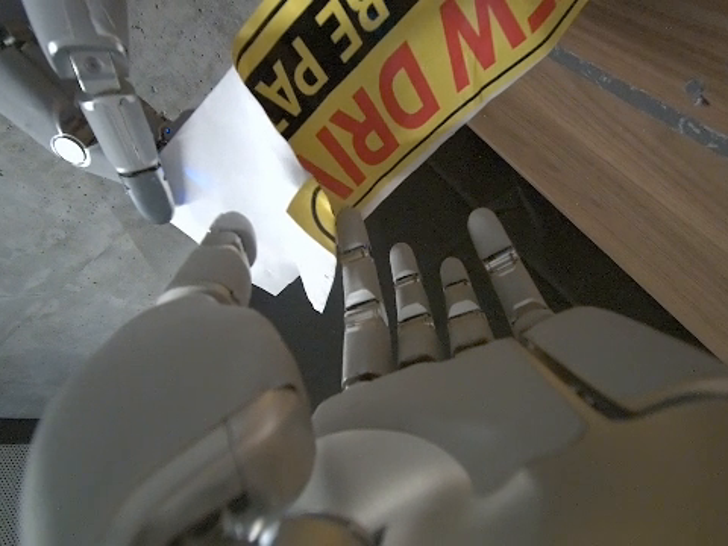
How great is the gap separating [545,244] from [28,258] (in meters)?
1.07

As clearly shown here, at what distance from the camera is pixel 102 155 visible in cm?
16.4

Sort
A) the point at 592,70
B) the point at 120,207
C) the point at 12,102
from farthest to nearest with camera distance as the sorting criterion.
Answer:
the point at 120,207
the point at 592,70
the point at 12,102

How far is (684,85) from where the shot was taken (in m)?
0.26

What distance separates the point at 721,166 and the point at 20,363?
143.5 centimetres

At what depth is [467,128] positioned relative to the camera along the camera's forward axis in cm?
72.0

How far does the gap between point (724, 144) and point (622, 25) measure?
0.12 meters

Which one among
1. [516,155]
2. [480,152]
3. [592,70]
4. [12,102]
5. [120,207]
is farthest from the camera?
[120,207]

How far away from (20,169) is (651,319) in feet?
3.56

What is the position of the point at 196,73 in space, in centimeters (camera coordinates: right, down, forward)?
(-32.6, -35.6, 66.8)

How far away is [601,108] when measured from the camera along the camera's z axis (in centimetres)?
35.0

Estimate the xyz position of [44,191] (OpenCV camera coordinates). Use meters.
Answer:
(-0.646, -0.150, 0.691)

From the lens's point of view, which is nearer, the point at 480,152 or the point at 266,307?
the point at 480,152

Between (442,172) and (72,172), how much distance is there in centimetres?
75.2

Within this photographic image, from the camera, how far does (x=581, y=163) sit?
1.415 feet

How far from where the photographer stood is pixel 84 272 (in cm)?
83.5

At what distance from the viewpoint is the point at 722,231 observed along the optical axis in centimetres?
30.3

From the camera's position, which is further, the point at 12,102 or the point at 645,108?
the point at 645,108

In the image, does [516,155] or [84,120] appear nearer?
[84,120]

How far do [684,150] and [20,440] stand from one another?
1632 mm

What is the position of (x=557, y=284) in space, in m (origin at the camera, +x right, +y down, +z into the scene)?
(0.300, 0.017, 0.522)

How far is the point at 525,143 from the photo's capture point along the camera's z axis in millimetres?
528

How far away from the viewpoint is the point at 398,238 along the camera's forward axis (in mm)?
699
